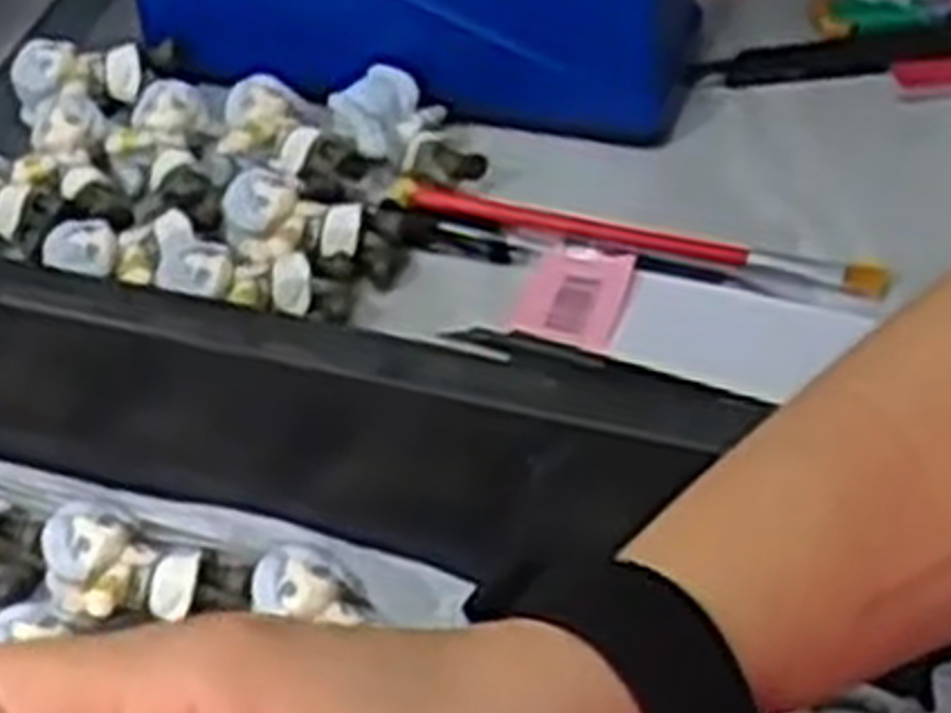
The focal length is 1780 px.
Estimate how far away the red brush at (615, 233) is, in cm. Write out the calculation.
Opposite edges: (393, 194), (890, 284)
Physical span across the line of sight ≈ 16.7 cm
Span in the image = √((890 − 393)² + (284 − 194)²) = 505 px
Distance = focal length × physical span / span in the image = 1780 × 16.7 / 505 = 58.9 cm
